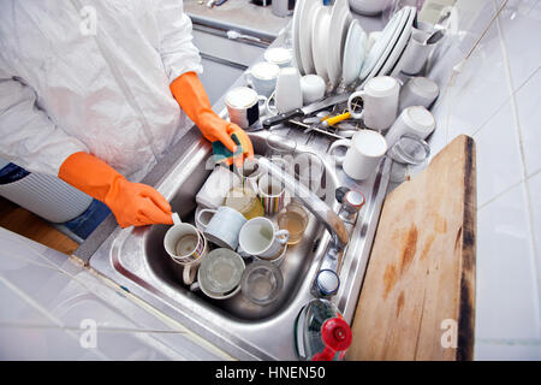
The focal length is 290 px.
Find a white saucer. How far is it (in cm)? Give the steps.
Pixel: (390, 43)
Edge pixels: (362, 86), (408, 9)
Size in the image = √((408 − 362)² + (86 − 9)²) = 90 px
Actual size ≈ 18.7 cm
Depth = focal length × actual size / size in the image = 290 × 18.7 / 90 = 60.3 cm
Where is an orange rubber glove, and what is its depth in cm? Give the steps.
Pixel: (116, 191)
Edge pixels: (64, 161), (172, 223)
Size in the image = √((172 − 64)² + (223 − 161)²) = 125 px
Actual size ≈ 27.2 cm
Depth = focal length × actual size / size in the image = 290 × 27.2 / 125 = 63.1 cm
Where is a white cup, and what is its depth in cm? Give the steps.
Pixel: (185, 249)
Edge pixels: (176, 213), (191, 283)
Size in the image = √((191 − 176)² + (283 − 213)²) = 72 px
Actual size ≈ 14.2 cm
Depth = focal length × actual size / size in the image = 290 × 14.2 / 72 = 57.2 cm
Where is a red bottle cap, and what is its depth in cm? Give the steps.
Pixel: (337, 333)
Edge pixels: (330, 319), (344, 349)
Size in the image = √((344 − 330)² + (349 − 319)²) = 33 px
Actual size ≈ 4.7 cm
Depth = focal length × actual size / size in the image = 290 × 4.7 / 33 = 41.3 cm
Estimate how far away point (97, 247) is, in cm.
56.4
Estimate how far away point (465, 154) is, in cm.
40.7
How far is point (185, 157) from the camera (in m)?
0.69
